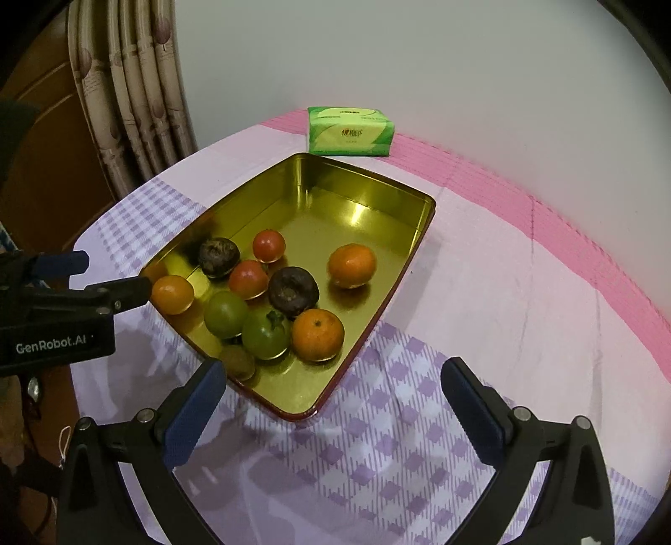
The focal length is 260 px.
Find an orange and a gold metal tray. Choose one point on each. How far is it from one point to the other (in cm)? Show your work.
Orange: at (351, 266), depth ≈ 20.0 cm
Gold metal tray: at (335, 209), depth ≈ 28.7 cm
Difference across the image ≈ 7.3 cm
Depth difference = 28.7 − 20.0 = 8.7 cm
Total distance = √(difference across the image² + depth difference²) = √(7.3² + 8.7²) = 11.4 cm
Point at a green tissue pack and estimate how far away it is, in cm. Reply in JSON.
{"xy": [351, 129], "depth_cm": 33.8}
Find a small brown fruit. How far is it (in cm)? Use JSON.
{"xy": [237, 361], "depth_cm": 16.2}
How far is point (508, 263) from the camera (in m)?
0.26
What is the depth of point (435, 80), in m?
0.33
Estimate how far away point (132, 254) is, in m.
0.24
